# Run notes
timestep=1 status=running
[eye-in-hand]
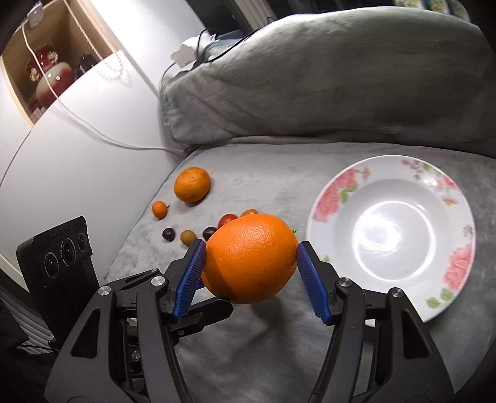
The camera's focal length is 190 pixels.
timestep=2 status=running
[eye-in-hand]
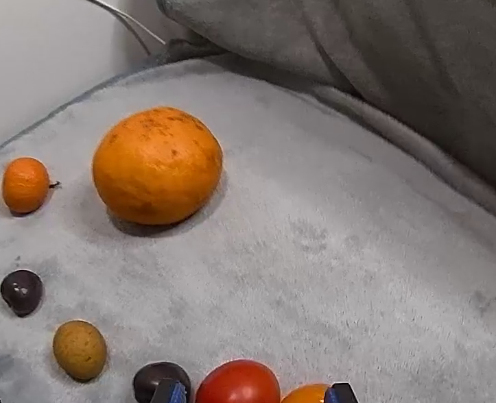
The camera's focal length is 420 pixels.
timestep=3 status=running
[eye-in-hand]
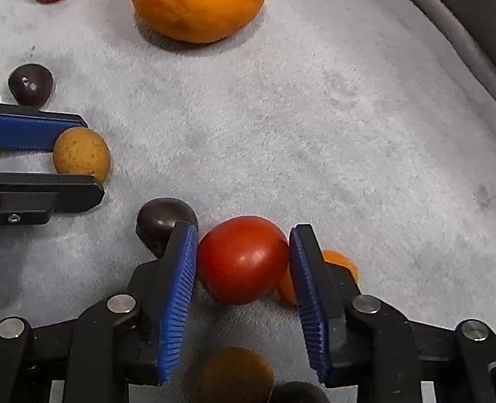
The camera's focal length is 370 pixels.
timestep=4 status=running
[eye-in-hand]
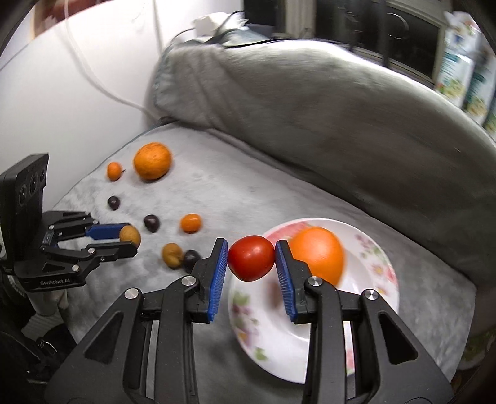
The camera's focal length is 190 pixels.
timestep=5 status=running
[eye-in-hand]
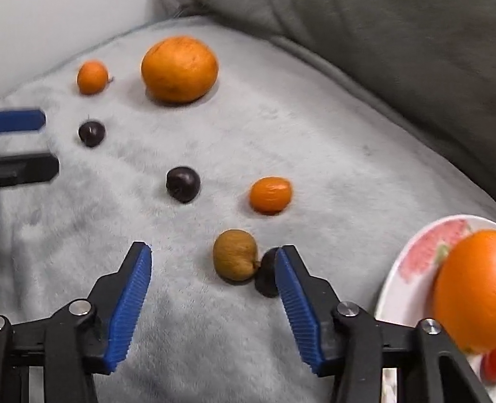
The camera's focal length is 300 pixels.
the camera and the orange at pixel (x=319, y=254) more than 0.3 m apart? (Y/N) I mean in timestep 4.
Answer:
N
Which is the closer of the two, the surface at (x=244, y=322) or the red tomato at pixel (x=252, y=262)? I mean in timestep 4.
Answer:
Should be the red tomato at pixel (x=252, y=262).
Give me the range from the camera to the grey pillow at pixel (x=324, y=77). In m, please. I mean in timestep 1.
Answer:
It's roughly 0.196 m from the lens.
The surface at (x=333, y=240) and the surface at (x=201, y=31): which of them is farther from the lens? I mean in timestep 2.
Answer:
The surface at (x=201, y=31), by depth.
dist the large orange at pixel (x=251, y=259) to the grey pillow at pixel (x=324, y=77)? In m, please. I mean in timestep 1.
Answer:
It comes to 0.227 m.
